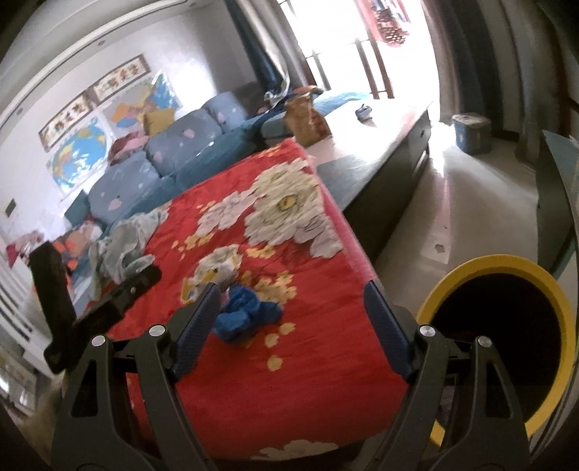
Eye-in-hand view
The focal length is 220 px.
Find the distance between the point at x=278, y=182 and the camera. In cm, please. The depth is 47.6 centimetres.
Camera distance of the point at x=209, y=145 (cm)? Roughly 223.0 centimetres.
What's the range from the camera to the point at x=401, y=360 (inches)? Depth: 2.5 inches.
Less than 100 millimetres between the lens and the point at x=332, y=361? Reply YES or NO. NO.
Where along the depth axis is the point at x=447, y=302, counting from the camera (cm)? It's about 22.9 centimetres away.
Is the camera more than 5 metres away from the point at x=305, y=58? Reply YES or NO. NO.
